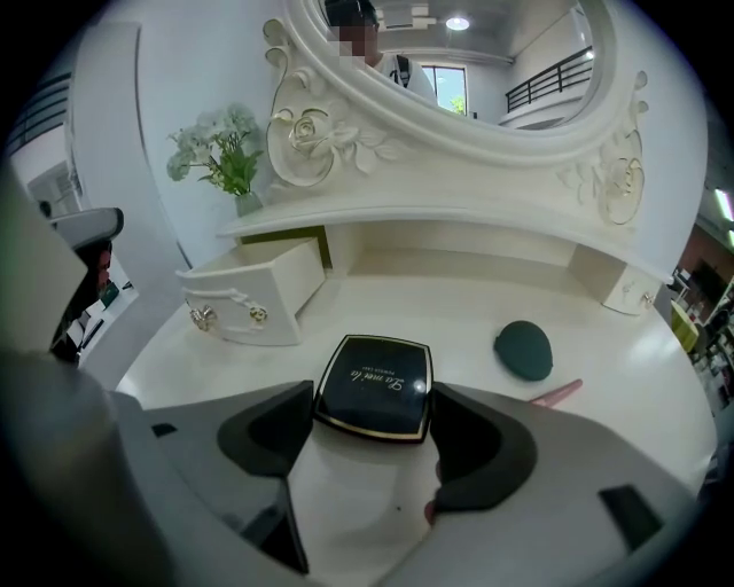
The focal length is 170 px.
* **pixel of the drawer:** [247, 300]
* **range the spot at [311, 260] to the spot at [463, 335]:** 173 millimetres
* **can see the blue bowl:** No
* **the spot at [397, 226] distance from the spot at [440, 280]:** 112 millimetres
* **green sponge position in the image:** [523, 350]
